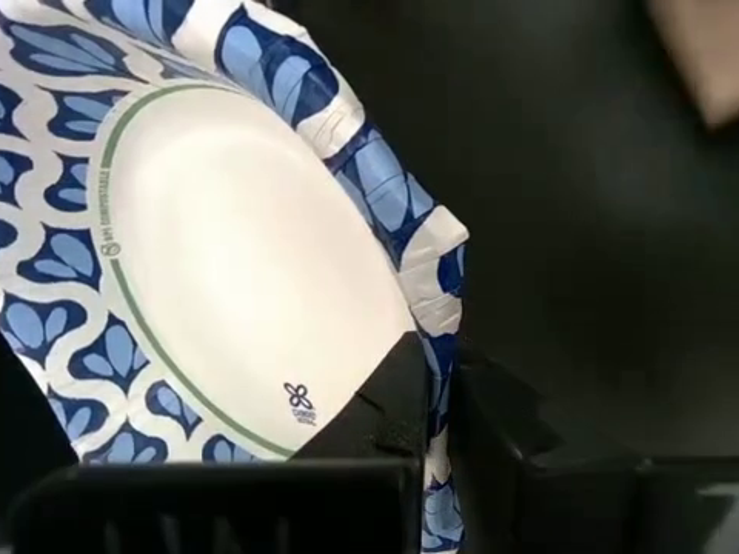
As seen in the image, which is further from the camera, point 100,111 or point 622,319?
point 622,319

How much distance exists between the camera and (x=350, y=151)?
0.09m

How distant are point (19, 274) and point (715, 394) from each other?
0.32 meters

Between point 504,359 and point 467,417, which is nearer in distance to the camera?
point 467,417

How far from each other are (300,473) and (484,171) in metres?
0.34

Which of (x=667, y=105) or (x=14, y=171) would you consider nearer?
(x=14, y=171)

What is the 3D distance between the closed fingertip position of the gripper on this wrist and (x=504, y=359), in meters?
0.24

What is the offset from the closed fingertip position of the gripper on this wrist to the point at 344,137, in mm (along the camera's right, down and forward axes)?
(-20, -43, -23)

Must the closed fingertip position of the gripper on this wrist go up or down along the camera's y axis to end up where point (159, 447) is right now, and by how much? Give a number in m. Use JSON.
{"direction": "down", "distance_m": 0.039}

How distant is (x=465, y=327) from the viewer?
0.35m

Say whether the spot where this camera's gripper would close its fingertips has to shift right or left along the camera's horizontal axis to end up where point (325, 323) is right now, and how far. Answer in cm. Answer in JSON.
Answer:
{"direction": "left", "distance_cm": 2.9}

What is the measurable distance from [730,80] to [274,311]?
0.23m

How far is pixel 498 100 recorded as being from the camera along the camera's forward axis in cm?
34.2

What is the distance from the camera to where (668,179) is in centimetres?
27.1

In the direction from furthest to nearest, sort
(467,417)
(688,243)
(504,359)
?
(504,359) > (688,243) > (467,417)

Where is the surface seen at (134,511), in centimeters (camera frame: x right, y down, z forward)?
(-1.6, 1.6, 3.5)

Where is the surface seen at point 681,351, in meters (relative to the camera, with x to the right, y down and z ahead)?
(0.171, 0.041, 0.265)

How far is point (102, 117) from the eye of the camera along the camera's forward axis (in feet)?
0.51

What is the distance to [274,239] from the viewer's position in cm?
15.9

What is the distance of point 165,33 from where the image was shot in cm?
9.4

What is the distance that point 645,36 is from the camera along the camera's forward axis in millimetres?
279

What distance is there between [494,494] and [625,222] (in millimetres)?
260

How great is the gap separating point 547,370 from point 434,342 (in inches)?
9.86

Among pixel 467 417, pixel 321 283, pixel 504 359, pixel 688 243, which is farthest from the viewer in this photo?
pixel 504 359

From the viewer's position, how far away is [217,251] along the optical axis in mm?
171

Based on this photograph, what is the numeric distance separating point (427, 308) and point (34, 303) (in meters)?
0.14

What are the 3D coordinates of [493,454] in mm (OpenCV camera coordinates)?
(17, 25, 69)
